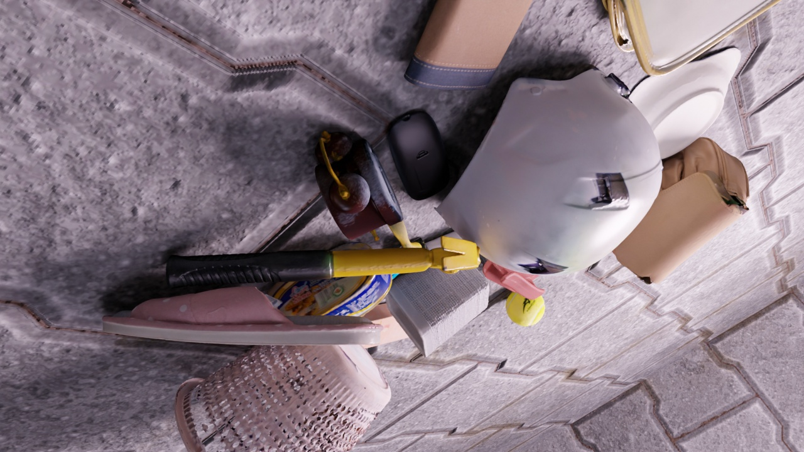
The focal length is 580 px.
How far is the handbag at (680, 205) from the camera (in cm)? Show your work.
Edge pixels: (616, 259), (739, 159)
True size parallel to the image plane: about 21.9 cm
Size in the image = sqrt((739 - 616)^2 + (259 - 159)^2) = 159 px
Depth = focal length * true size / size in the image = 580 * 21.9 / 159 = 79.9 cm
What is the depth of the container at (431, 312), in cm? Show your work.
Edge pixels: (403, 330), (477, 269)
True size parallel to the image plane: about 12.6 cm
Size in the image = sqrt((477 - 403)^2 + (330 - 269)^2) = 96 px
Depth = focal length * true size / size in the image = 580 * 12.6 / 96 = 76.1 cm
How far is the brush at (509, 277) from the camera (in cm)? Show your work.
Edge pixels: (482, 271), (544, 291)
True size parallel to the image plane: about 9.3 cm
Size in the image = sqrt((544 - 482)^2 + (291 - 271)^2) = 65 px
Depth = focal length * true size / size in the image = 580 * 9.3 / 65 = 83.0 cm
